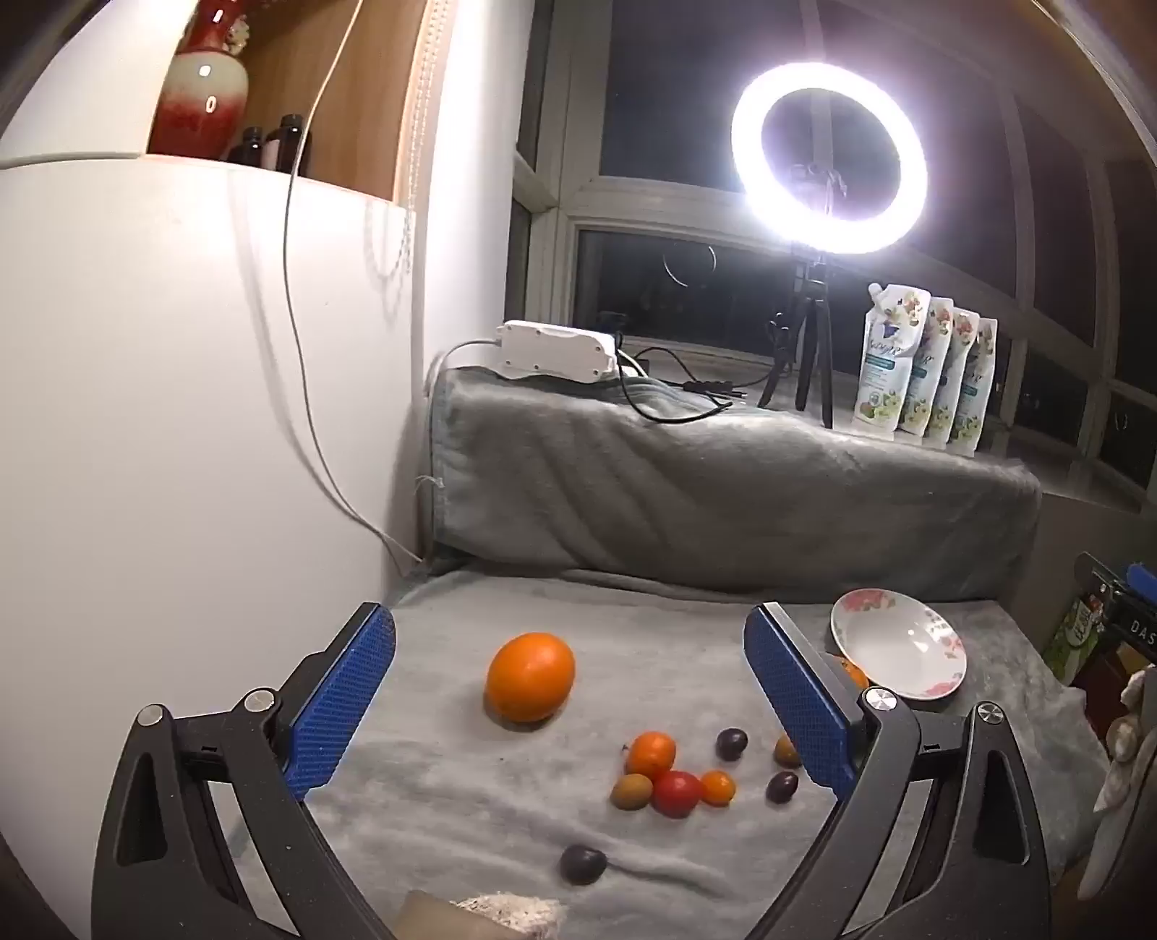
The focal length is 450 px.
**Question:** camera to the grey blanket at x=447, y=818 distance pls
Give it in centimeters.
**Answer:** about 21.8 cm

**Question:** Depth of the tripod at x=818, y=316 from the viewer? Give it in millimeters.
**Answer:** about 462 mm

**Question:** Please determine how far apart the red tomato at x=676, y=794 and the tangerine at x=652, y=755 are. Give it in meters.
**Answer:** about 0.034 m

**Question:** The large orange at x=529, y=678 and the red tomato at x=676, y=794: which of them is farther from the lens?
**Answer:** the large orange

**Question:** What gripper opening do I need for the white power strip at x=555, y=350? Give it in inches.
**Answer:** about 2.1 in

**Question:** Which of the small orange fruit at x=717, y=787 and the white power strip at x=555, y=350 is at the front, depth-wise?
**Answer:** the small orange fruit

